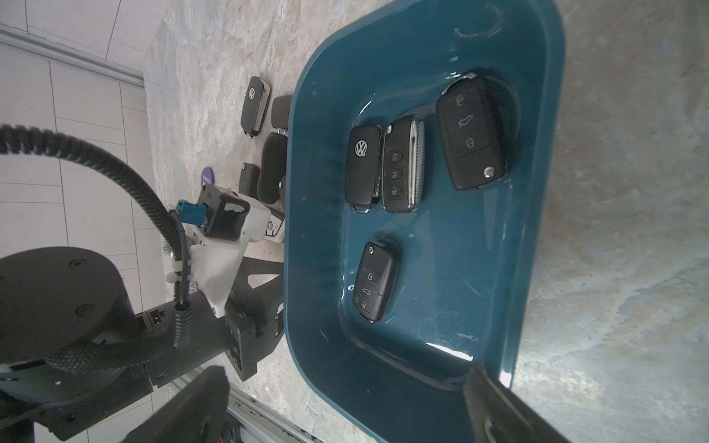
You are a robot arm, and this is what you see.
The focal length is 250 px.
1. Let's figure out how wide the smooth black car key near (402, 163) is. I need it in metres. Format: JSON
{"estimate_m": 0.031}
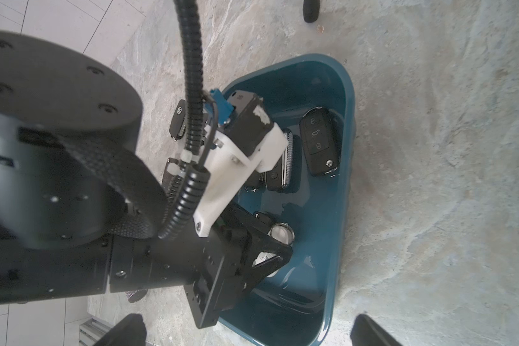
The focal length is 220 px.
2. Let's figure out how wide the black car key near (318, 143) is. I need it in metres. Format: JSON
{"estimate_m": 0.032}
